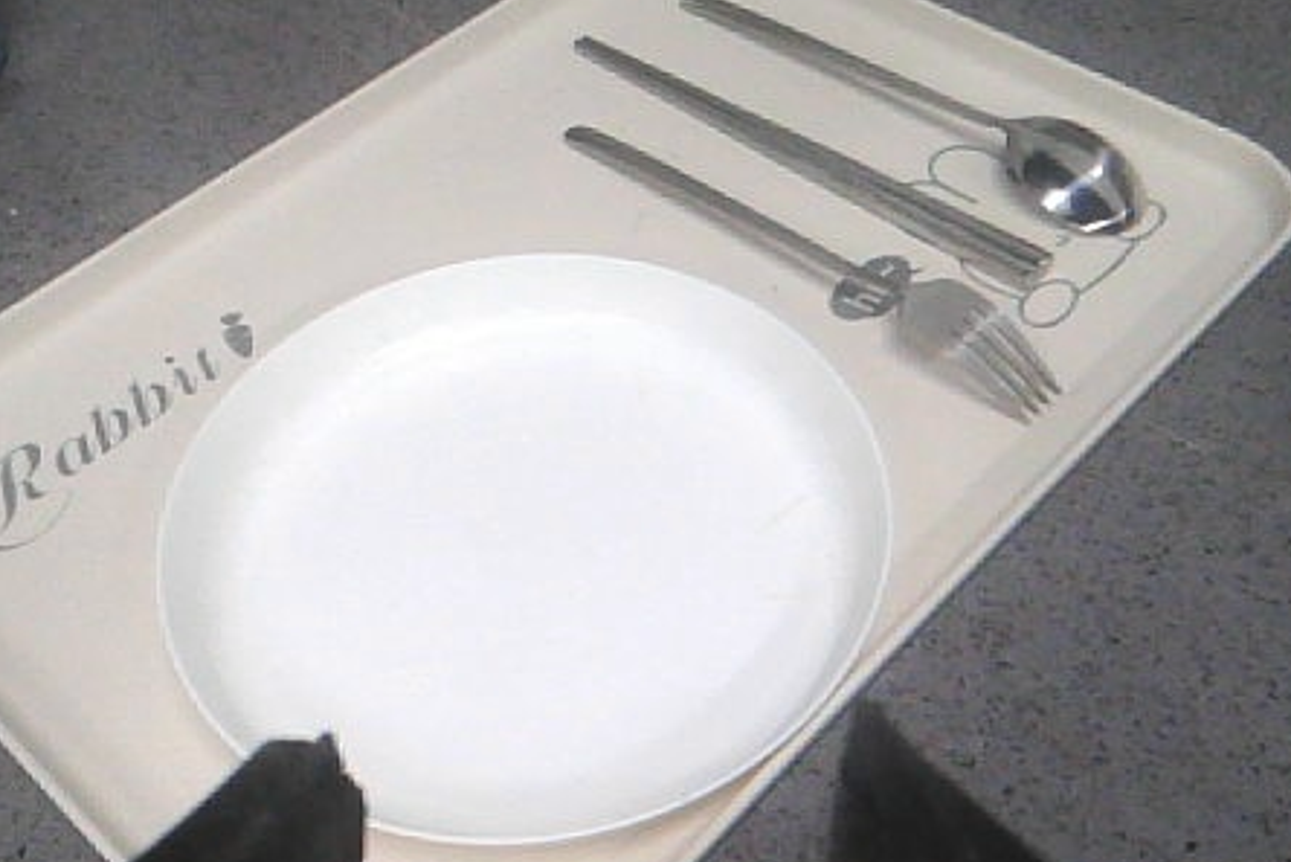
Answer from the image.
**Estimate the distance between the camera and the spoon at [1077, 181]. I need it in mm. Roughly is fine. Digits only.**
439

**Could you tell me the width of the plate (mm)? Roughly is fine. Digits only.**
181

**Tell me the distance from the viewpoint to the plate. I need it in mm. Roughly is fine. Digits only.**
374

